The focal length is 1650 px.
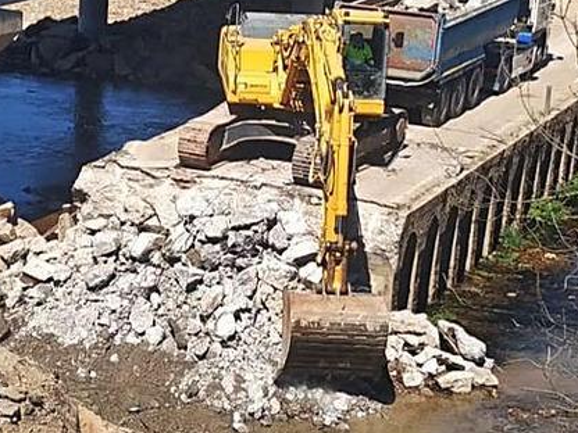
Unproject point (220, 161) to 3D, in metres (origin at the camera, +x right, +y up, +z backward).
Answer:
(-1.03, 0.82, -24.69)

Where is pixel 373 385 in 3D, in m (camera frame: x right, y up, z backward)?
(1.03, -2.07, -20.23)

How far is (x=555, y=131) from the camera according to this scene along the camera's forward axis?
98.9 feet

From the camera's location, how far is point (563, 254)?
2668cm

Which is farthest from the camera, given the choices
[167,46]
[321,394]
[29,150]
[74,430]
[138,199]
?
[167,46]

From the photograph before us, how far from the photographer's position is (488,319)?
24.2 metres

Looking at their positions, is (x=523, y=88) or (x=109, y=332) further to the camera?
(x=523, y=88)

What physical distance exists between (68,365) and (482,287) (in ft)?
25.5

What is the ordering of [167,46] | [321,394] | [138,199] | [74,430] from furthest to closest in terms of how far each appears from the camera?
[167,46]
[138,199]
[321,394]
[74,430]

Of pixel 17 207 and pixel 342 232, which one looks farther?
pixel 17 207

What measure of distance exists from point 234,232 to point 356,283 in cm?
189

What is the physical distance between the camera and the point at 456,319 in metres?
24.2

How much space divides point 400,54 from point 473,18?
2318 millimetres

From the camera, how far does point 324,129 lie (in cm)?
2189

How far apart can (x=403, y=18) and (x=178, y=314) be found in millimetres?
8344

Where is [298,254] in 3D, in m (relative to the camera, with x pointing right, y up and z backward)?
(0.12, -0.50, -21.71)

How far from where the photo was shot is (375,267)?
22829mm

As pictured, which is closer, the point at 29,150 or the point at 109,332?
the point at 109,332

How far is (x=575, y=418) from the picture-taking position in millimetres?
20017

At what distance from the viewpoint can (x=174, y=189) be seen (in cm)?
2372

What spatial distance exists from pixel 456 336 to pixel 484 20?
33.1 ft

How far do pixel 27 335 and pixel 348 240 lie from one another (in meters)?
4.47

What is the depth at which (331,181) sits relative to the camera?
2083cm
